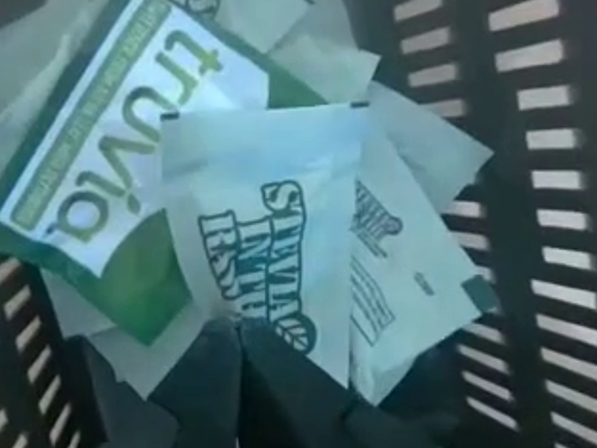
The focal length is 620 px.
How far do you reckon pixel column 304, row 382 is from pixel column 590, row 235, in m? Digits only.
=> 0.058
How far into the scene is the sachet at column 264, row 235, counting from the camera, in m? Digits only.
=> 0.102
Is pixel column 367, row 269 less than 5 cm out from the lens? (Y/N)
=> N
